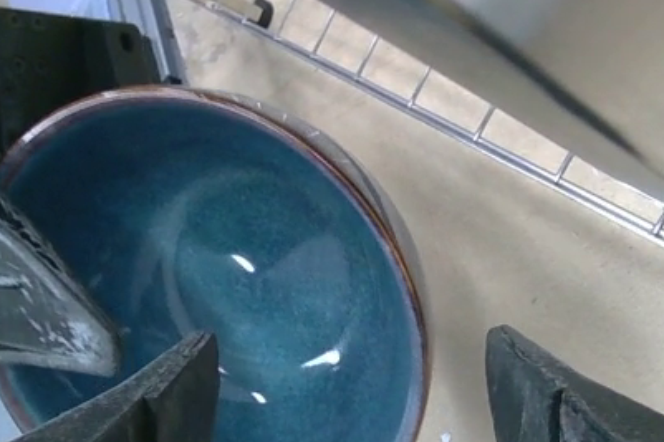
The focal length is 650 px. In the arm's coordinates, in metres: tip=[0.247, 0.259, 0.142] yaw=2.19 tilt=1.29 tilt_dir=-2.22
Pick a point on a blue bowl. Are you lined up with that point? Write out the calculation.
Blue bowl: pixel (201, 209)
Going straight down, the gripper lands at: (416, 342)
Error right in the picture ≈ -0.060 m
Error up in the picture ≈ 0.045 m
Picture right, in the arm's axes = (cos(yaw), sin(yaw)) = (cos(2.19), sin(2.19)) = (-0.580, 0.814)
Picture up, in the arm's axes = (-sin(yaw), cos(yaw)) = (-0.814, -0.580)
Move = error right * picture right + error up * picture up = -0.060 * (-0.580, 0.814) + 0.045 * (-0.814, -0.580) = (-0.002, -0.075) m
Target = tip + move = (0.247, 0.259) + (-0.002, -0.075) = (0.245, 0.184) m
Distance to move = sqrt((-0.002)^2 + (-0.075)^2) = 0.075 m
Lined up (within 0.02 m)? 0.075 >= 0.02, so no
